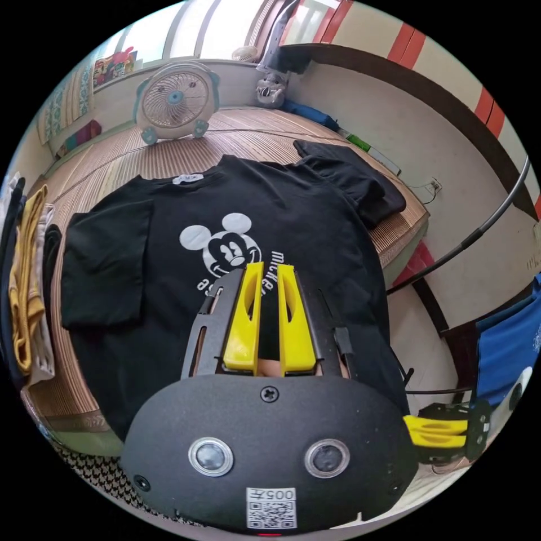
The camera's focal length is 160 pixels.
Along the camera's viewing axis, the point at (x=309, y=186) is three hundred fifty-eight millimetres out.
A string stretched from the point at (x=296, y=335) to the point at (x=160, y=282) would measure two hundred fifteen millimetres.
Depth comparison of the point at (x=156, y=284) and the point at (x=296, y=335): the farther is the point at (x=156, y=284).
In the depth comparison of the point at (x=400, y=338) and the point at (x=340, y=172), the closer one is the point at (x=340, y=172).
